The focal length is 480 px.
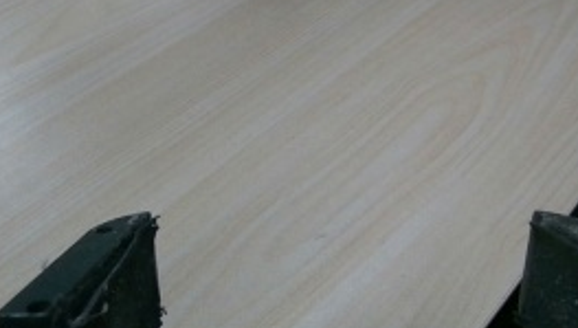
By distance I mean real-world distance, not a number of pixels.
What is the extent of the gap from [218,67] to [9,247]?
0.384 ft

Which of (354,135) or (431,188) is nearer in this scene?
(431,188)

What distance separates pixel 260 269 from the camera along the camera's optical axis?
0.512ft

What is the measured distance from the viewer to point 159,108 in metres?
0.213

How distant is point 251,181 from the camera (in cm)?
18.1

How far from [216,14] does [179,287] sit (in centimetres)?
15.9

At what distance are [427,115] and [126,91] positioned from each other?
0.134 metres

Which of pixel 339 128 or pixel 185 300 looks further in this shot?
pixel 339 128

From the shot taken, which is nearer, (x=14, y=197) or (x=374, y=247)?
(x=374, y=247)

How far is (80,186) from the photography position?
7.31 inches

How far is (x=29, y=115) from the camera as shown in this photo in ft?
0.706

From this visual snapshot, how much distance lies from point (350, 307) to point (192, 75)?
134 millimetres

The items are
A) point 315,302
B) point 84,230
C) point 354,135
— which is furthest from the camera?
point 354,135

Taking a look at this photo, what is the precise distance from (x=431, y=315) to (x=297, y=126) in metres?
0.094

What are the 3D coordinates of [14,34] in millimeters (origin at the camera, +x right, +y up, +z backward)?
(-144, 68, -260)

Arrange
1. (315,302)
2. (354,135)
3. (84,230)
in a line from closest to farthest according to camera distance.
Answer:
1. (315,302)
2. (84,230)
3. (354,135)

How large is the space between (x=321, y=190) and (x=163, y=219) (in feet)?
0.191

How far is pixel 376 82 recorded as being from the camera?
216 millimetres

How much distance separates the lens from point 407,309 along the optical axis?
14.3 cm

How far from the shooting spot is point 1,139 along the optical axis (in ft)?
0.677

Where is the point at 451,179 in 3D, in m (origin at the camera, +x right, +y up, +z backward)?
(0.061, -0.006, -0.177)

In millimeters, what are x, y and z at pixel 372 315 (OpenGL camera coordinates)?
(26, -47, -143)

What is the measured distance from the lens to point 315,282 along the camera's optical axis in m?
0.151
